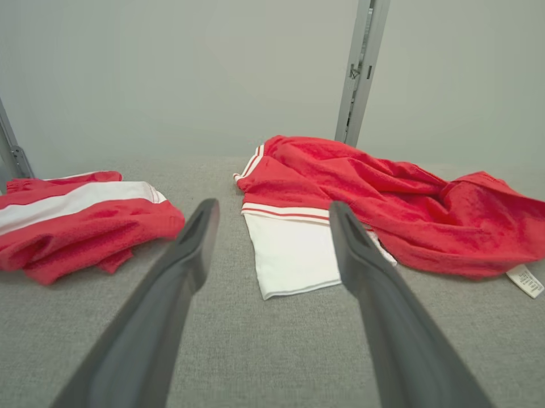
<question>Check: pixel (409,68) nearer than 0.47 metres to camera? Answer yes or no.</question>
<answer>No</answer>
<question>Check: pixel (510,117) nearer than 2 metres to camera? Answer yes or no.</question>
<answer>Yes</answer>
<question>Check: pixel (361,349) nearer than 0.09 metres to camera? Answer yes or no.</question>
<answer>No</answer>
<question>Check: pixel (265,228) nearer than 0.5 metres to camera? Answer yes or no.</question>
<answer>Yes</answer>
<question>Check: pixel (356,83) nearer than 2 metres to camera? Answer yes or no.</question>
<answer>Yes</answer>
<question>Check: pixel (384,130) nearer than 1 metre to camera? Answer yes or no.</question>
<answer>Yes</answer>
